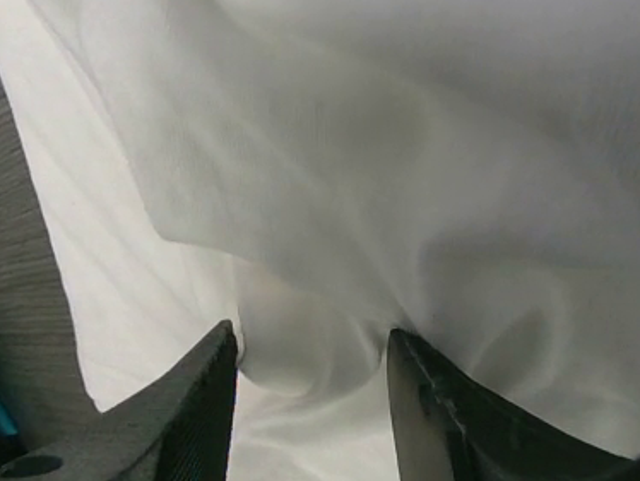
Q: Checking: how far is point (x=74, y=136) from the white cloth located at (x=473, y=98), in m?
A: approx 0.113 metres
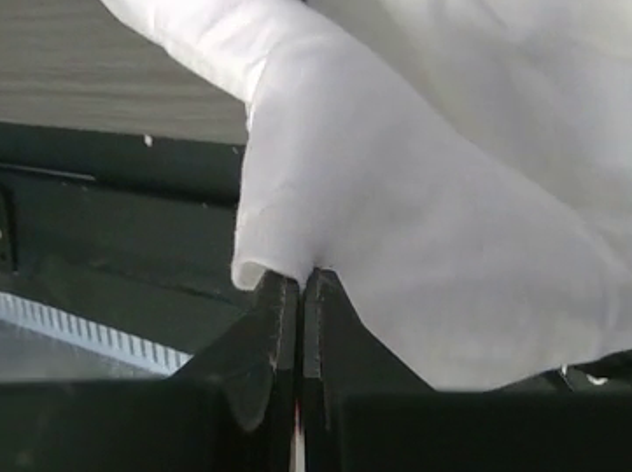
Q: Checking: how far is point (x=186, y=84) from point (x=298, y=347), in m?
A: approx 0.321 metres
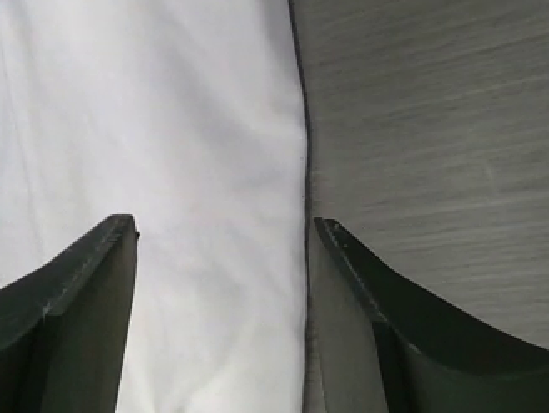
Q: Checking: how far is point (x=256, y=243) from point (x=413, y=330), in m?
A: approx 0.193 metres
